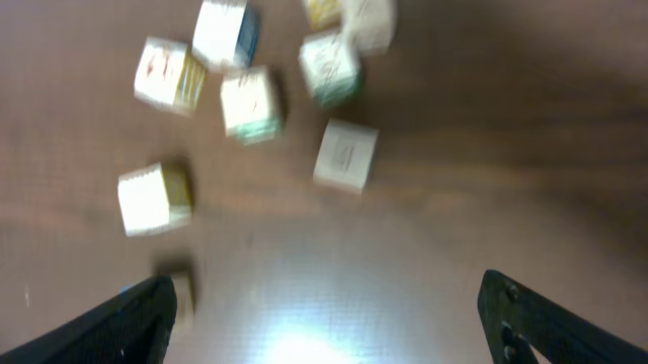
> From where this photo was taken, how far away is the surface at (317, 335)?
213mm
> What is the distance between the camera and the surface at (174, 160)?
239mm
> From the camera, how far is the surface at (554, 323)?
66mm
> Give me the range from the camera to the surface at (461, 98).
218mm
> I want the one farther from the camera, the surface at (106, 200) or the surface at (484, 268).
the surface at (106, 200)
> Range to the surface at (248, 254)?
224mm
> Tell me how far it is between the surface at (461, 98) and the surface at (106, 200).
263mm
